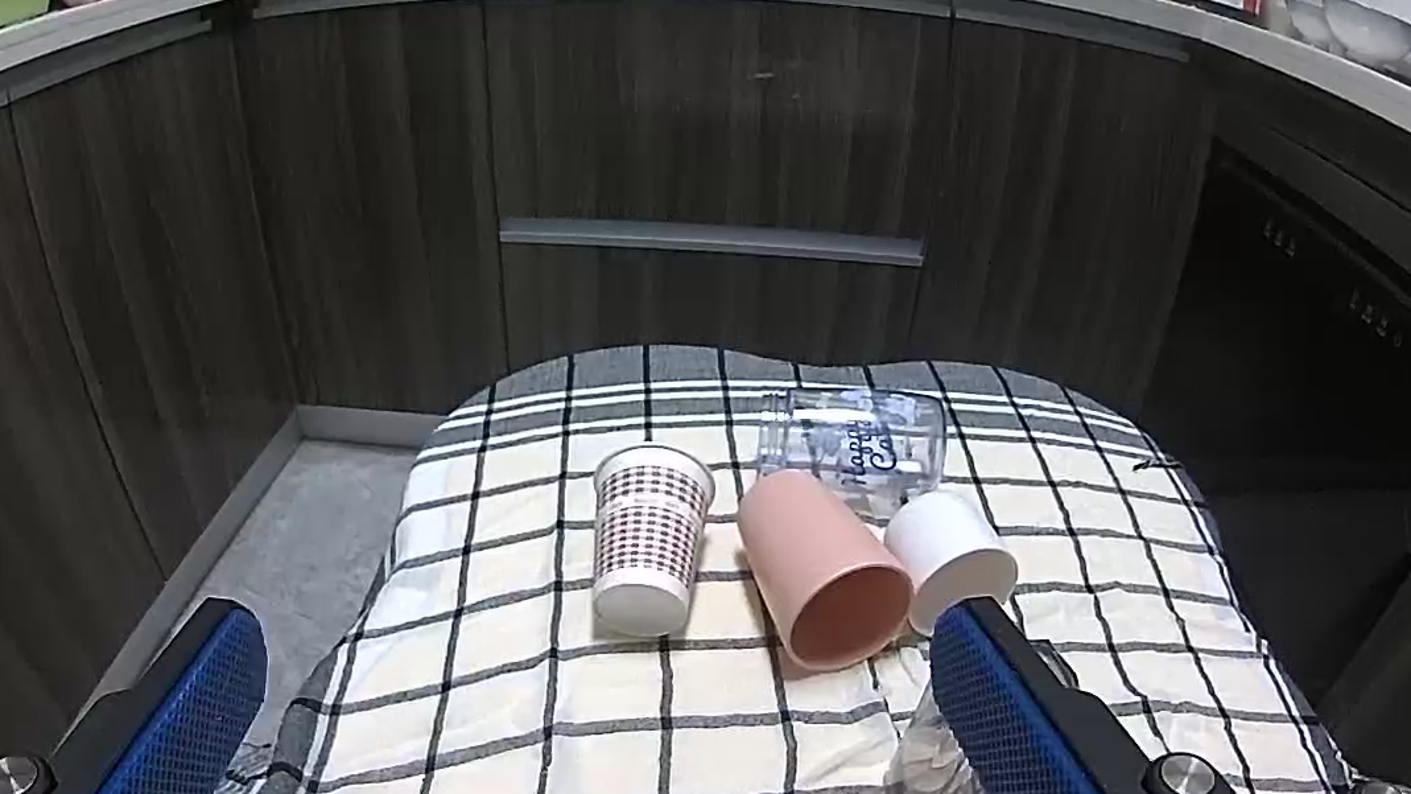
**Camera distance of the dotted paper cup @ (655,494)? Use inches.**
17.4 in

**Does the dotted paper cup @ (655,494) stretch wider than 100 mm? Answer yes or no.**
no

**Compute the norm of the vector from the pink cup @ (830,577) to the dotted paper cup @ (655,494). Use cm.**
11.1 cm

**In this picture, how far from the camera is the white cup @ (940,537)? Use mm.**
406 mm

